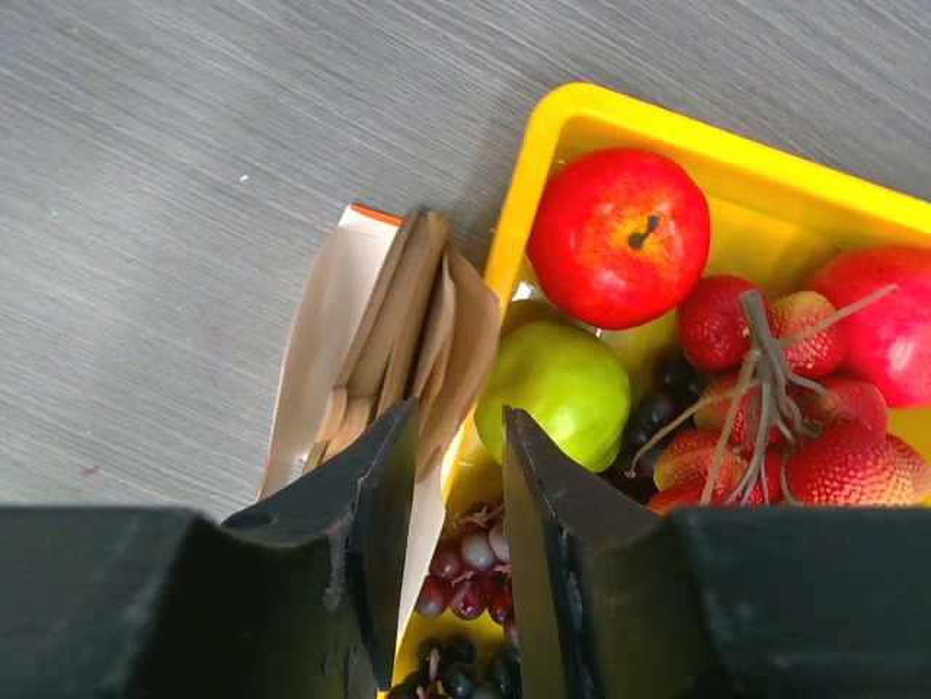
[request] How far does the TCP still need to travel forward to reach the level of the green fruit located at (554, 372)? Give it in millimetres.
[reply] 65 mm along the approach axis.
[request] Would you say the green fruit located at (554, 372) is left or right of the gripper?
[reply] Looks like right.
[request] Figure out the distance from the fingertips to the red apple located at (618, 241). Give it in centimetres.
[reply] Looks like 11.2 cm.
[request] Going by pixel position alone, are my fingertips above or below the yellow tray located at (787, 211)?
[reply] In the shot, the fingertips are below the yellow tray located at (787, 211).
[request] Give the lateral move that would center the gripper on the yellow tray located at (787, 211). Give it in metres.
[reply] 0.159 m to the right, more or less.
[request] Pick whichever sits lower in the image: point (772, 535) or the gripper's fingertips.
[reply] In the image, point (772, 535) appears lower than the gripper's fingertips.
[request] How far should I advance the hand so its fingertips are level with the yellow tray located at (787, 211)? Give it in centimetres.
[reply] Approximately 14.9 cm.
